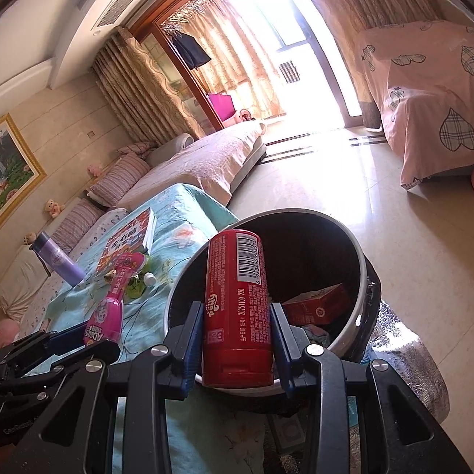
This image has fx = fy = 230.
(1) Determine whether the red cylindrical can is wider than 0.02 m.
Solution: yep
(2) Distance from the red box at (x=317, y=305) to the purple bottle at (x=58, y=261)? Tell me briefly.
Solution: Straight line: 0.650 m.
